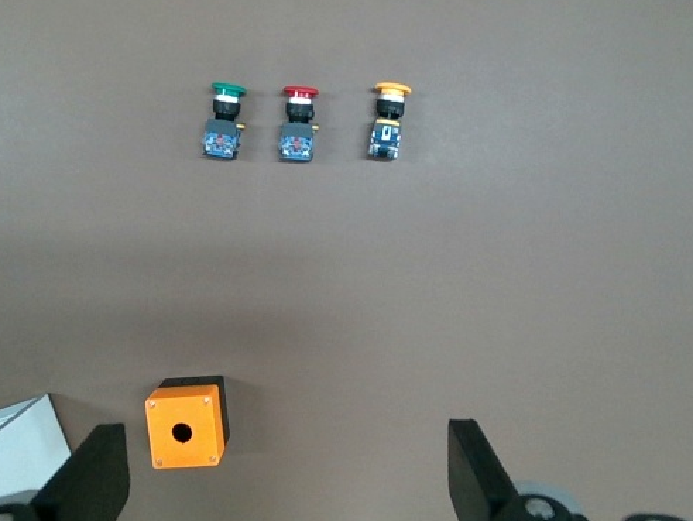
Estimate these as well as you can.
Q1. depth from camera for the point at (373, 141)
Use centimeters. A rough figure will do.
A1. The point at (373, 141) appears at a camera distance of 57 centimeters.

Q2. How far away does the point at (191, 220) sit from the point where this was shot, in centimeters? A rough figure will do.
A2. The camera is separated from the point at (191, 220) by 61 centimeters.

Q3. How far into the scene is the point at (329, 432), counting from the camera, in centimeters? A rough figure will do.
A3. The range from the camera to the point at (329, 432) is 65 centimeters.

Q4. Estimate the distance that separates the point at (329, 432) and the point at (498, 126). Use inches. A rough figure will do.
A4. The distance separating the point at (329, 432) and the point at (498, 126) is roughly 16 inches.

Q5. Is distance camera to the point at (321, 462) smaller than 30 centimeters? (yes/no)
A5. no

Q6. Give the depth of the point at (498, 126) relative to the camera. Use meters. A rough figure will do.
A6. Relative to the camera, the point at (498, 126) sits at a depth of 0.60 meters.

